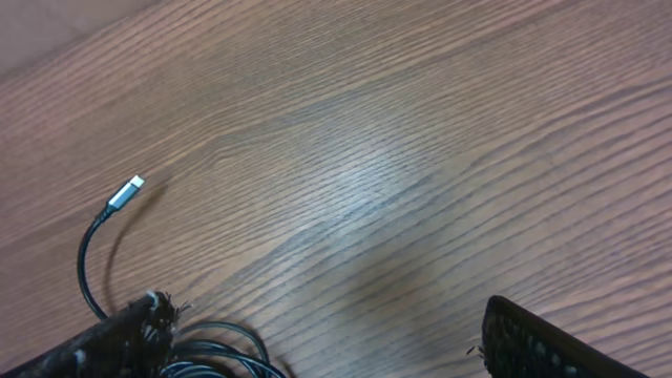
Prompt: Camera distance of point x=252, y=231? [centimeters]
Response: 27.5 cm

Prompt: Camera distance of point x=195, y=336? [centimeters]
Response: 26.7 cm

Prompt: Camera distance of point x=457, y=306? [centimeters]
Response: 24.8 cm

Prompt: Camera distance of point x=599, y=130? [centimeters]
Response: 25.6 cm

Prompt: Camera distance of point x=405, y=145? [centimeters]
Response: 27.2 cm

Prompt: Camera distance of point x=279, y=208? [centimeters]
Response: 27.6 cm

